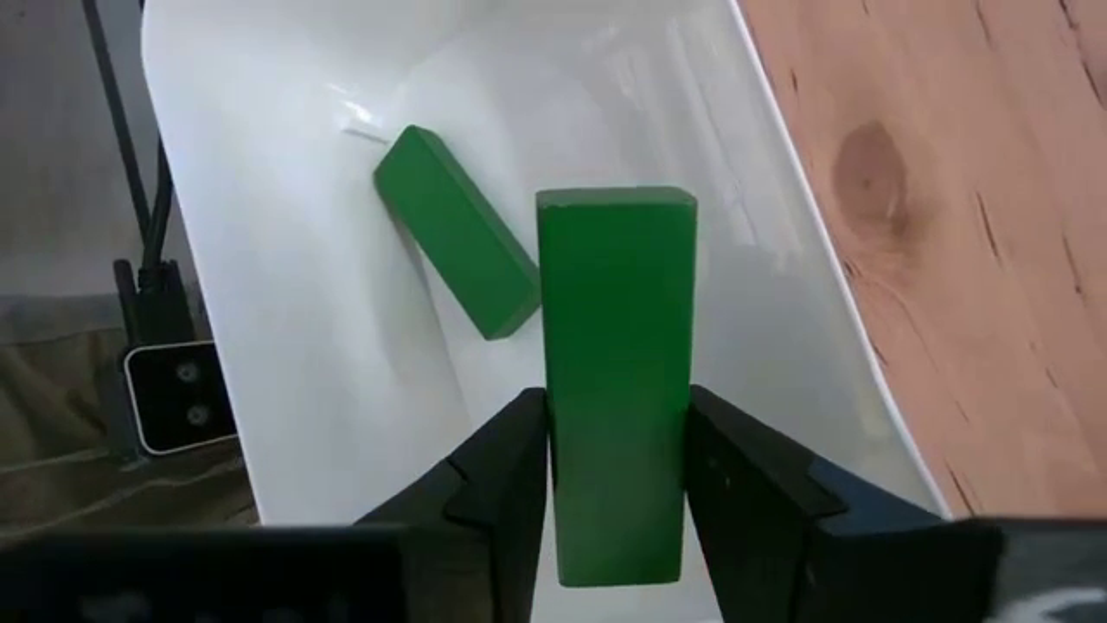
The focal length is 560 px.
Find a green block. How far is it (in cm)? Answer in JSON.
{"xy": [616, 232], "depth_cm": 8.8}
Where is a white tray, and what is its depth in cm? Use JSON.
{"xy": [575, 92], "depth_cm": 17.7}
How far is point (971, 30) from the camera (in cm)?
13.4
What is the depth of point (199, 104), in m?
0.149
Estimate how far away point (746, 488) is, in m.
0.073
